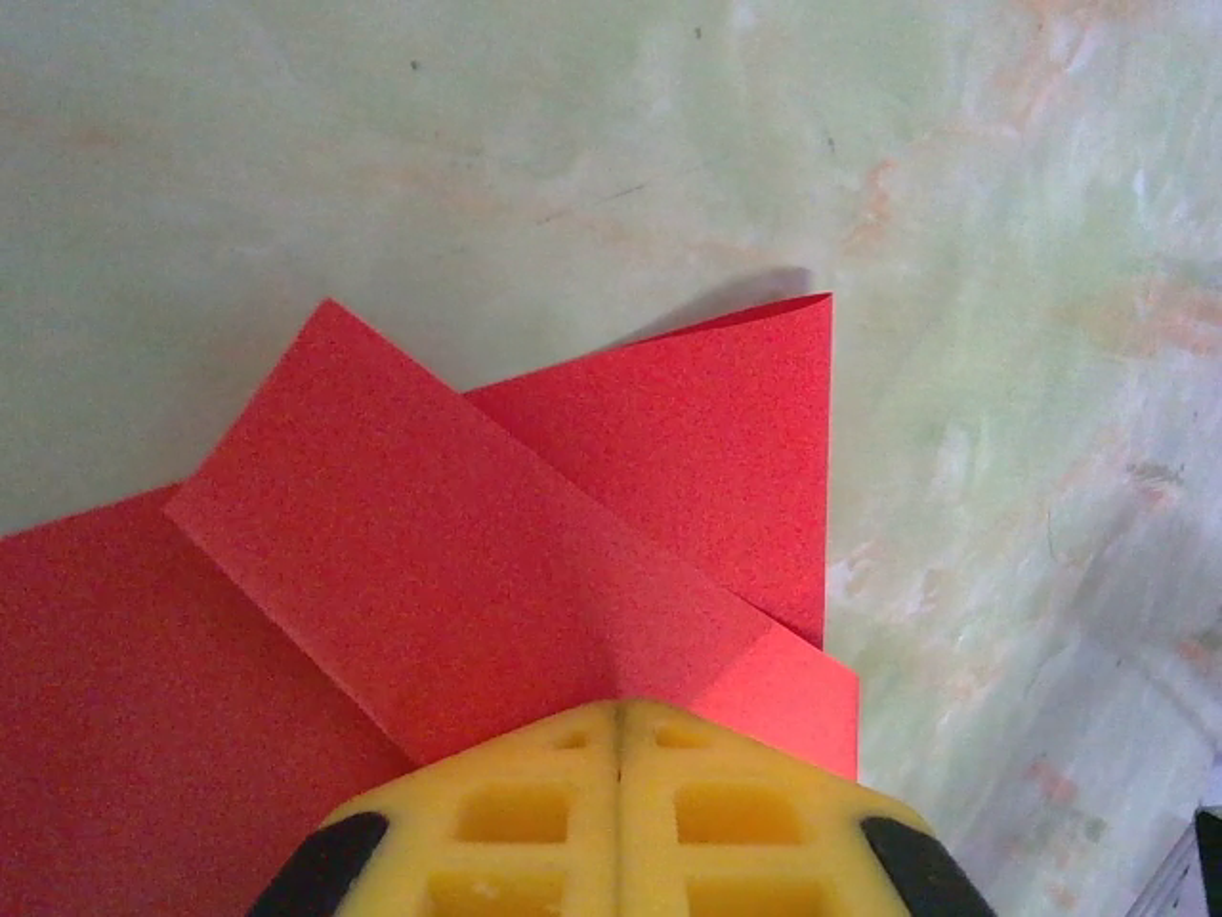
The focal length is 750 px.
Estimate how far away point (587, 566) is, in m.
0.082
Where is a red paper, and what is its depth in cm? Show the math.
Position in the image: (472, 597)
Opposite edges: (424, 761), (604, 509)
Apparent size = sqrt((604 - 424)**2 + (761 - 509)**2) = 310 px
Real size ~ 3.1 cm
Depth = focal length * real size / apparent size = 750 * 3.1 / 310 = 7.5 cm
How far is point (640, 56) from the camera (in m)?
0.073
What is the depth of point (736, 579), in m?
0.099
